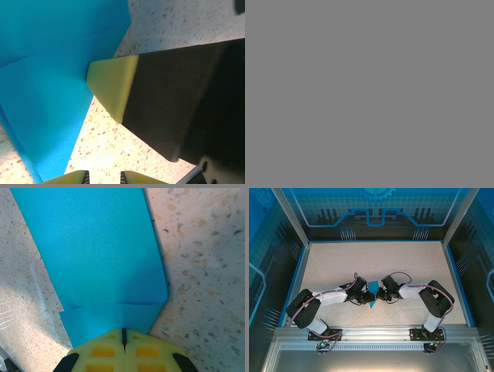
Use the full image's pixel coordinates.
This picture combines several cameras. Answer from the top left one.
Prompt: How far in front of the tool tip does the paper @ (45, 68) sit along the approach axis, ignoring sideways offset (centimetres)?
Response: 3.1cm

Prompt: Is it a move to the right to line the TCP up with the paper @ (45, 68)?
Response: No

